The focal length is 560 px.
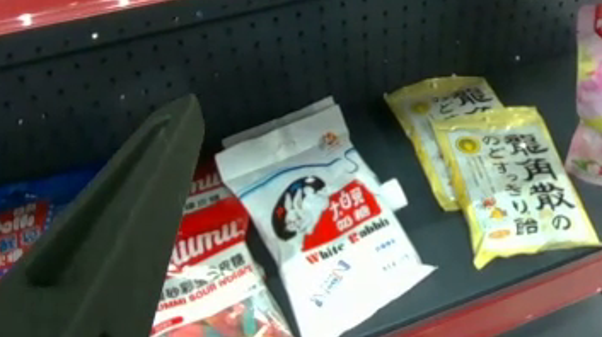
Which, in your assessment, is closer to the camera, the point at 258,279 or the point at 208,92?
the point at 258,279

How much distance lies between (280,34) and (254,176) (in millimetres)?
152

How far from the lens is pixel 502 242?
1.710ft

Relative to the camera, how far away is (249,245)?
0.555m

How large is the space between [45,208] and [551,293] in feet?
1.658

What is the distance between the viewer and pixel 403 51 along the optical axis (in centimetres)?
65.2

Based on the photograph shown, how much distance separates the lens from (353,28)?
609 millimetres

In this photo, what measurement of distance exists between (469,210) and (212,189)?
0.258 m

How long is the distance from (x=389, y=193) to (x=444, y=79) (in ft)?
0.683

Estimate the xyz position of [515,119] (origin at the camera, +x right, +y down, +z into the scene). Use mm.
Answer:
(246, -55, 613)

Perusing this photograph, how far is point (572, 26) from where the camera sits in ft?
2.276

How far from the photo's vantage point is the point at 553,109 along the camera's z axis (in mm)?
651

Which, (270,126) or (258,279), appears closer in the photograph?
(258,279)

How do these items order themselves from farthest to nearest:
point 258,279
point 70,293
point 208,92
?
point 208,92, point 258,279, point 70,293

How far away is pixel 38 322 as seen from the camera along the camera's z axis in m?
0.080

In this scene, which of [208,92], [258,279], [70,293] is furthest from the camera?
[208,92]

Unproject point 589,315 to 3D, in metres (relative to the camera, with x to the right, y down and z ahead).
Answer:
(0.469, 0.242, 0.866)

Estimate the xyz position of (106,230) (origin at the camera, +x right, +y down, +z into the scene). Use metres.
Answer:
(-0.031, 0.010, 0.096)

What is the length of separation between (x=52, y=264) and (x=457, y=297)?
47.3 centimetres

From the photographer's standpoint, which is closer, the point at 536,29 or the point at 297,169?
the point at 297,169

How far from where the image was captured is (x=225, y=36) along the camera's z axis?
1.899 feet

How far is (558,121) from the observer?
25.05 inches

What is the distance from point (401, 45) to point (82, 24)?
0.333 metres
